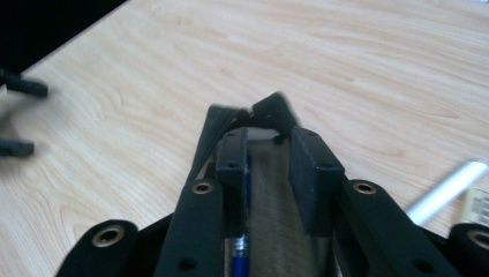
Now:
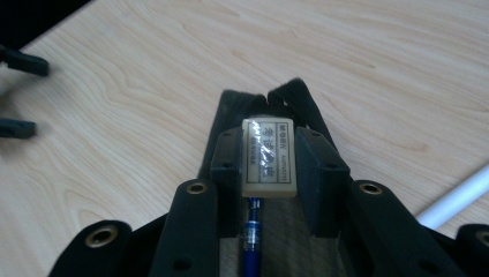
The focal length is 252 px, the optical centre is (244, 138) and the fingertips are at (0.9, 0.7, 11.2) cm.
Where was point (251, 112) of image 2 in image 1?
[236, 124]
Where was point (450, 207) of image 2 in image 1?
[428, 208]
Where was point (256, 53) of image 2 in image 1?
[243, 70]
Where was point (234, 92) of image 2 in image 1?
[220, 106]
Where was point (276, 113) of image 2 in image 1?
[260, 125]
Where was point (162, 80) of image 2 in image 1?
[154, 98]
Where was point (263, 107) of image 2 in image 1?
[248, 120]
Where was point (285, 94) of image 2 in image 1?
[268, 106]
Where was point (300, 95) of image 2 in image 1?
[283, 107]
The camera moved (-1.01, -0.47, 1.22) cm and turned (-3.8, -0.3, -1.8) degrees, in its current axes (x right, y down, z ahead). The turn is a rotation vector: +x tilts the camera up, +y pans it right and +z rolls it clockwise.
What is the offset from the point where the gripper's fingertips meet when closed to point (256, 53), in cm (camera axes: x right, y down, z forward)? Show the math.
Same point in image 1: (243, 70)
Lens distortion: small
With the camera's turn undone = (243, 70) rotated by (3.8, 0.3, 1.8) degrees = (247, 52)
Parallax in x = 247 - 256 = -9 px, too small to triangulate
Estimated depth ≈ 28.5 cm
Right of the camera = (x - centre x) × depth / focal length = (256 - 244) × 28.5 / 252 = 1.4 cm
Down from the camera = (y - centre y) × depth / focal length = (53 - 138) × 28.5 / 252 = -9.6 cm
Offset = (right, down, depth) - fingertips = (1.4, -9.6, 28.5) - (0.9, 0.7, 11.2) = (0.5, -10.3, 17.3) cm
If I closed now, would that point be between the fingertips? no
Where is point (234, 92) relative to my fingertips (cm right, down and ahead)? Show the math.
Same point in image 1: (220, 106)
Lens distortion: small
With the camera's turn undone = (220, 106) rotated by (3.8, 0.3, 1.8) degrees = (222, 88)
Parallax in x = 222 - 234 = -12 px
Pixels from centre = 222 - 244 = -22 px
Depth = (focal length × move right - pixels from centre × move ahead) / parallax = (252 × (-1.01) - (-22) × 1.22) / (-12) = (-254.52 - (-26.84)) / (-12) = -227.68 / (-12) = 19.0 cm
Right of the camera = (x - centre x) × depth / focal length = (234 - 244) × 19.0 / 252 = -0.8 cm
Down from the camera = (y - centre y) × depth / focal length = (92 - 138) × 19.0 / 252 = -3.5 cm
Offset = (right, down, depth) - fingertips = (-0.8, -3.5, 19.0) - (0.9, 0.7, 11.2) = (-1.7, -4.2, 7.8) cm
If I closed now, would that point be between the fingertips? no
